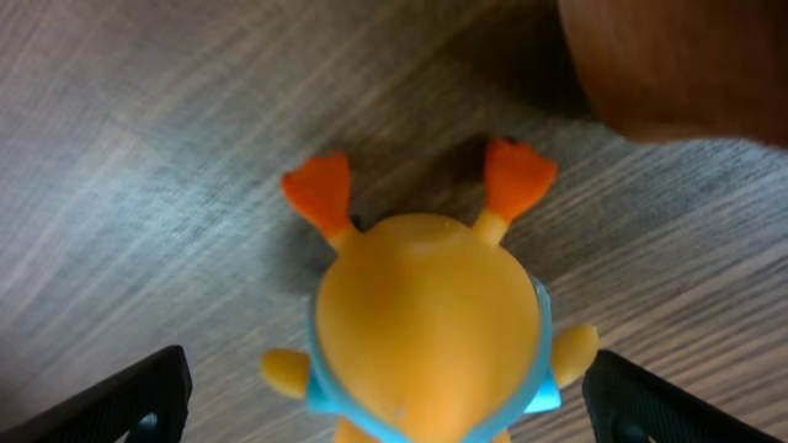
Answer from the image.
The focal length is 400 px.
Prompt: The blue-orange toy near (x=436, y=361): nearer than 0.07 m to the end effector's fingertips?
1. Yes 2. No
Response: 1

